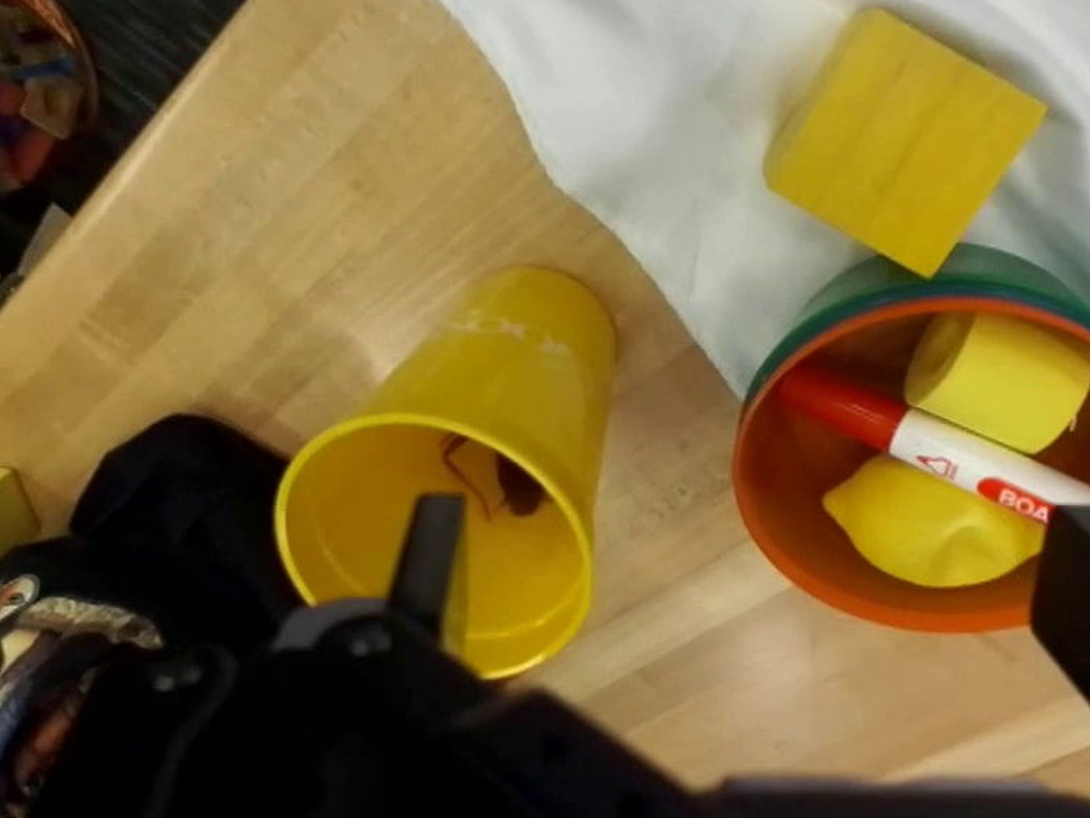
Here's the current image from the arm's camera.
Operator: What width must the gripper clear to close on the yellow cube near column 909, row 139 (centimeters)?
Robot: Around 5.3 cm
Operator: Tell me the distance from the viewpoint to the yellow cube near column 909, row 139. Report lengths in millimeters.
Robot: Around 264 mm
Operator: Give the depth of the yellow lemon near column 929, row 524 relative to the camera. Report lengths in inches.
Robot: Around 12.3 in
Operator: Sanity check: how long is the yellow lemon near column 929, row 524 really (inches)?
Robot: Around 2.3 in
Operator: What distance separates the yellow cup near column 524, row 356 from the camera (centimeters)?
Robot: Around 29.8 cm
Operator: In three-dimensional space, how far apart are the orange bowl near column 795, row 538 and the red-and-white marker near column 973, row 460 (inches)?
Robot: Around 2.5 in
